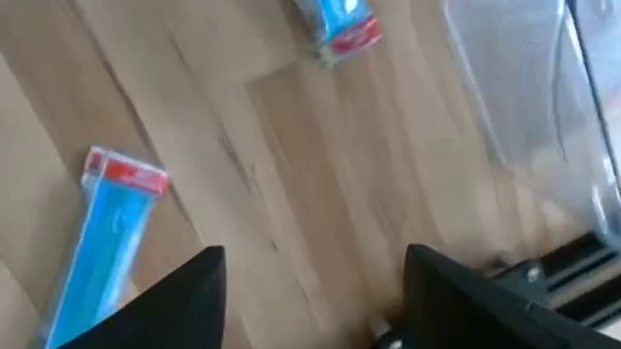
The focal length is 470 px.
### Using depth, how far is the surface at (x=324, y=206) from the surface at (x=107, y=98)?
5.4 inches

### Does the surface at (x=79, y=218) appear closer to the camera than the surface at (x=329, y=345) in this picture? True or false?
true

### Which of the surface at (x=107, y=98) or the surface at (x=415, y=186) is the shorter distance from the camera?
the surface at (x=107, y=98)

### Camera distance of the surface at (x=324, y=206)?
11.2 inches

